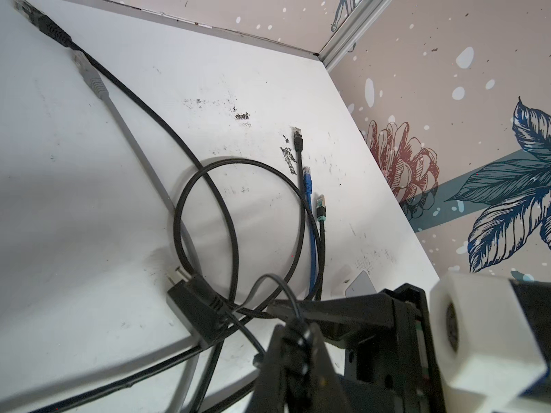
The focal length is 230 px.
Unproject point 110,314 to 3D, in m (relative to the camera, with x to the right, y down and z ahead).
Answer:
(-0.124, 0.077, 0.190)

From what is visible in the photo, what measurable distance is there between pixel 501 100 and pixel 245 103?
490mm

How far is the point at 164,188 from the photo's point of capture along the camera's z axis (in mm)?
245

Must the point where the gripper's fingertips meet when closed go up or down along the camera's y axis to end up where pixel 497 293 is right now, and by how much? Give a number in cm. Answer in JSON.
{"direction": "up", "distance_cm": 1.9}

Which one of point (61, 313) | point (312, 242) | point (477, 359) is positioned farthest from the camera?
point (312, 242)

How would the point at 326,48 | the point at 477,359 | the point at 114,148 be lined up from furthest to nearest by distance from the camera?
the point at 326,48
the point at 114,148
the point at 477,359

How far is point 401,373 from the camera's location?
0.124m

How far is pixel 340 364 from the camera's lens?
0.936ft

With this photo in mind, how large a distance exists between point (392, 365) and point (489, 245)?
554mm

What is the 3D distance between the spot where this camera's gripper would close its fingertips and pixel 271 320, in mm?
176

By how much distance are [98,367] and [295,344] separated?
0.172 m

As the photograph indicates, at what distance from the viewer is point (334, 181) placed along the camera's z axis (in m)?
0.424

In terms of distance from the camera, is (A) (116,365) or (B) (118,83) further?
(B) (118,83)

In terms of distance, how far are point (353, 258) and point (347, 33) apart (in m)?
0.531

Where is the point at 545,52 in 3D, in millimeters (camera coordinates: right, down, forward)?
(467, -249, 355)

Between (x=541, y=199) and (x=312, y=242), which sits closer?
(x=312, y=242)

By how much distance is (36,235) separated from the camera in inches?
7.23

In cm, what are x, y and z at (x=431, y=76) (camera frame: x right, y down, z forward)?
(34.7, -27.1, 48.1)

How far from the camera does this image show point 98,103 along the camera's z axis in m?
0.243

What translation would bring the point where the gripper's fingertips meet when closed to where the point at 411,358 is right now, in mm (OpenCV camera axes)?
(71, 33, 34)

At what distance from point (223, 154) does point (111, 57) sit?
0.150 m

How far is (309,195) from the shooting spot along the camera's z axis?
36.2cm

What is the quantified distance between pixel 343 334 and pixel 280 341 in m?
0.103

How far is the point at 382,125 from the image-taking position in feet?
1.919

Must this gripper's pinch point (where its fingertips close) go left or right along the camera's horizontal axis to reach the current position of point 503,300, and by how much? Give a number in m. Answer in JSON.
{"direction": "right", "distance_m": 0.073}

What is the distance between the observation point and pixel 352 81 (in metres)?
0.611
